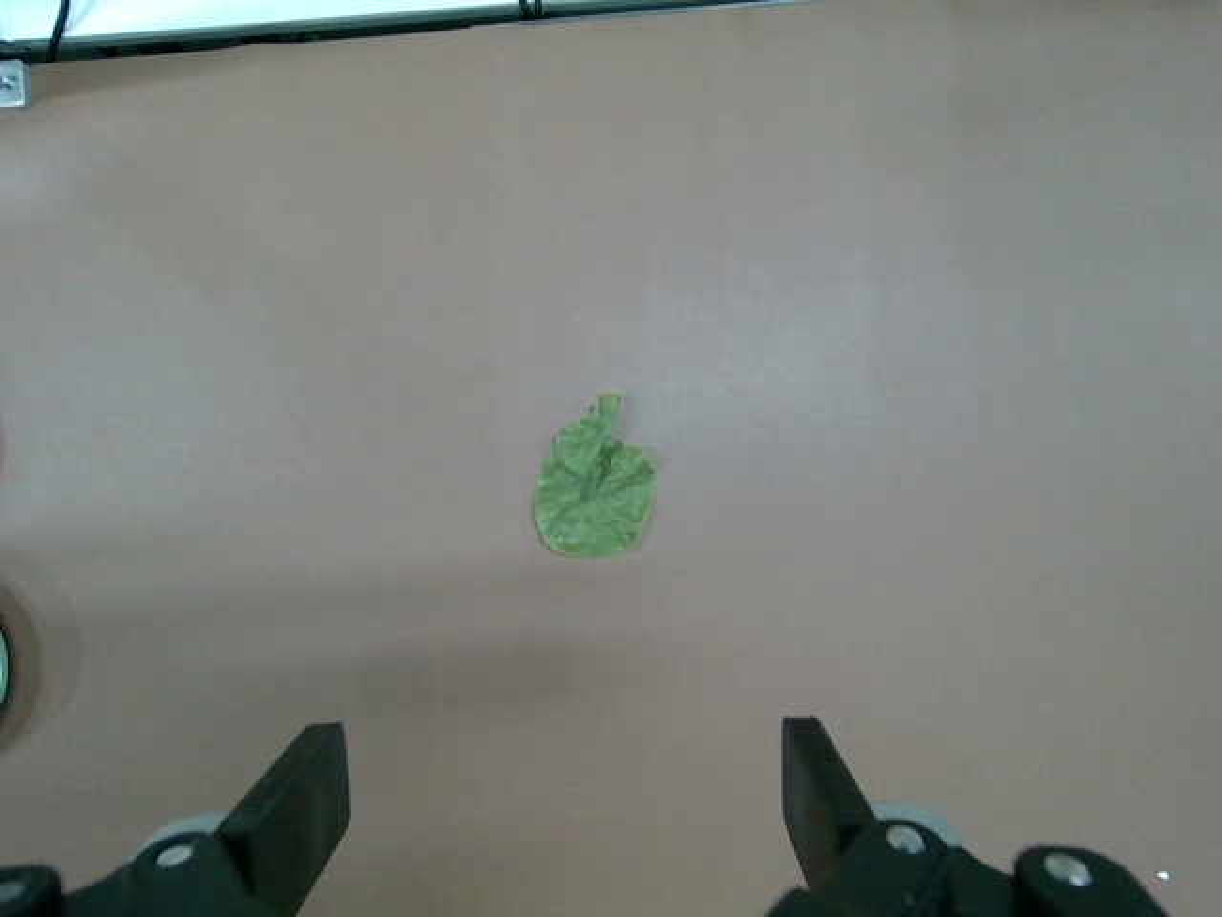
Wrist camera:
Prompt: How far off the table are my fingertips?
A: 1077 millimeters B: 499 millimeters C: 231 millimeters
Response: B

